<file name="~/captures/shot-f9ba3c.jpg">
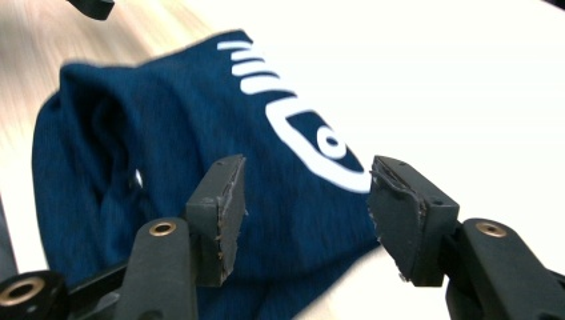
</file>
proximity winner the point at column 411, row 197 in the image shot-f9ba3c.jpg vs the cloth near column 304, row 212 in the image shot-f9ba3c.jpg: the point at column 411, row 197 in the image shot-f9ba3c.jpg
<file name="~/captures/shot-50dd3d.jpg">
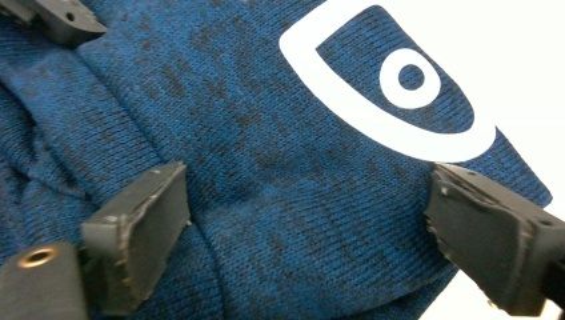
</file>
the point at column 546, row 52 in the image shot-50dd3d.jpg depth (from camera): 14.9 centimetres
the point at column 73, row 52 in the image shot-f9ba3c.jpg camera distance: 26.6 centimetres
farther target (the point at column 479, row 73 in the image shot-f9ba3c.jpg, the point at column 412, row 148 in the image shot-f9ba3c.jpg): the point at column 479, row 73 in the image shot-f9ba3c.jpg
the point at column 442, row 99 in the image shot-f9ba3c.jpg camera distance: 26.4 centimetres
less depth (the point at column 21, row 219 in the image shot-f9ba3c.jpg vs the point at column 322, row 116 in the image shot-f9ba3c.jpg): the point at column 21, row 219 in the image shot-f9ba3c.jpg
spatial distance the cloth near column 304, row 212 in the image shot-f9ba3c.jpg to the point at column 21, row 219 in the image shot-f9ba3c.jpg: 17.5 centimetres
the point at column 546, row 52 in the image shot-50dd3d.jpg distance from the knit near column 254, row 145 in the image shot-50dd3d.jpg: 15.9 centimetres
